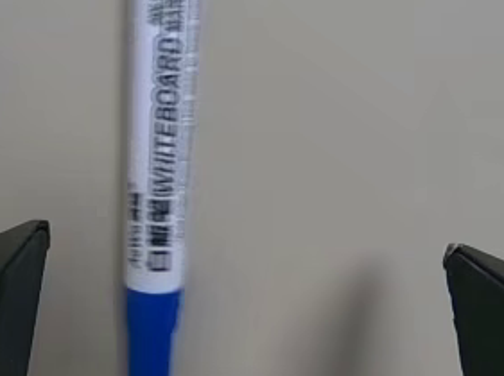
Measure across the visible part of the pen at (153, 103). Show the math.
Actual size ~ 1.4 cm
Edges: (127, 102), (195, 105)
Apparent size = sqrt((195 - 127)**2 + (105 - 102)**2) = 68 px
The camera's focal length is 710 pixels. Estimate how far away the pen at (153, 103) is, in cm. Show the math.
Distance from the camera = focal length * actual size / apparent size = 710 * 1.4 / 68 = 14.6 cm
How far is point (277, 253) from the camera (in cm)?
16.3
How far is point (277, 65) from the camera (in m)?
0.15
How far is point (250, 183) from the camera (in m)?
0.16
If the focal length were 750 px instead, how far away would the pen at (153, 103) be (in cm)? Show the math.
Distance from the camera = focal length * actual size / apparent size = 750 * 1.4 / 68 = 15.4 cm
